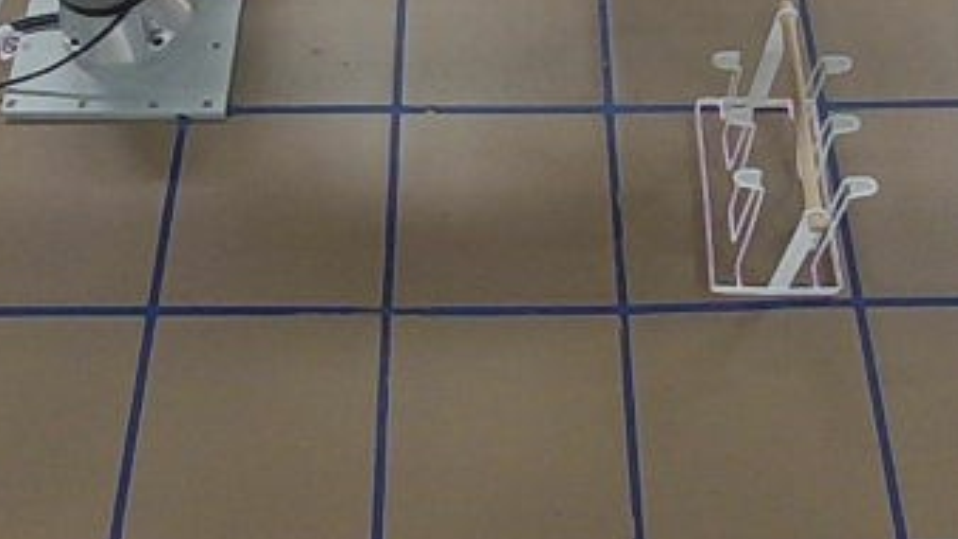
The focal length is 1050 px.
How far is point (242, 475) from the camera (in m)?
0.981
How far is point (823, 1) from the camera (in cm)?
125.1
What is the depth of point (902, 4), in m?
1.249
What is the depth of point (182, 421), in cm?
100.6
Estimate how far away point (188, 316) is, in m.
1.059
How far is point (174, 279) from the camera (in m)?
1.082
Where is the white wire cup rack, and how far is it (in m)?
(775, 202), 1.113 m
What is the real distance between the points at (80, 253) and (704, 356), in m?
0.649
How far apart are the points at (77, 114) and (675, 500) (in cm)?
76.3
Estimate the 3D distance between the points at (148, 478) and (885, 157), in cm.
82.7
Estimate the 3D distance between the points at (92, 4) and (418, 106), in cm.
36.2
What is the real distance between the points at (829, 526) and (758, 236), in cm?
29.3
